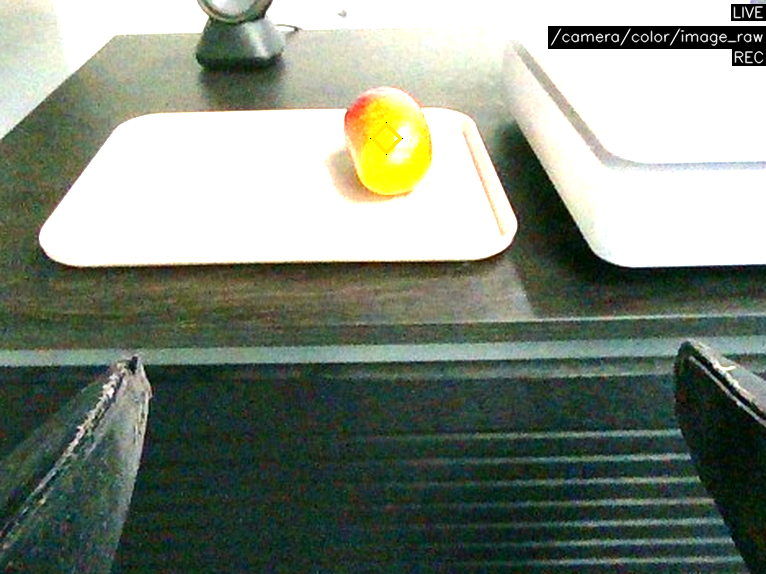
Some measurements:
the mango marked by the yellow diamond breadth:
5.9cm
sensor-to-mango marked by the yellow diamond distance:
44.2cm
